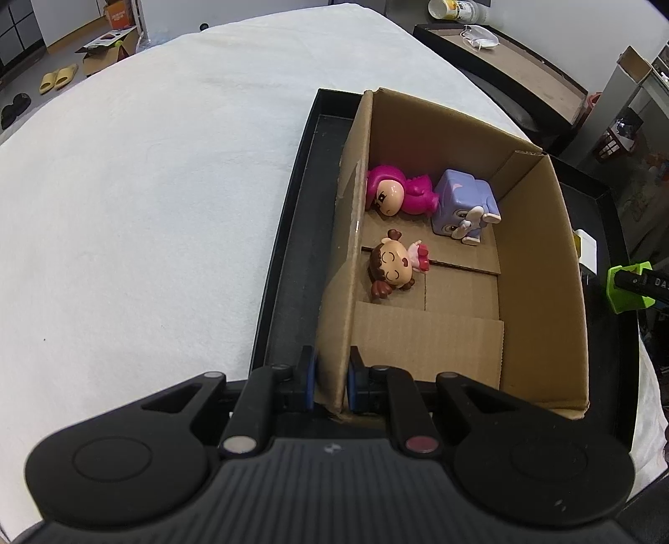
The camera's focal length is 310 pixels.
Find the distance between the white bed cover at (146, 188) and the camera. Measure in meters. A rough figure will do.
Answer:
0.25
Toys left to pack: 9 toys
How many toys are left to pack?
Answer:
There are 9 toys left to pack.
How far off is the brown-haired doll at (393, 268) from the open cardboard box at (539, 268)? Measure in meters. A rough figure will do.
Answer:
0.11
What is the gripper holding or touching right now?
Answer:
Its fingers are at the near wall of the cardboard box, one on each side, and appear to be gripping it.
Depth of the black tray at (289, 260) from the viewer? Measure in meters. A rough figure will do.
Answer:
0.24
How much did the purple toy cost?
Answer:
Can't tell from the photo.
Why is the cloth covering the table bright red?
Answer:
The cloth covering the table is actually white, not red.
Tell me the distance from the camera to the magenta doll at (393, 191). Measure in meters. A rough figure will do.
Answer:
0.23
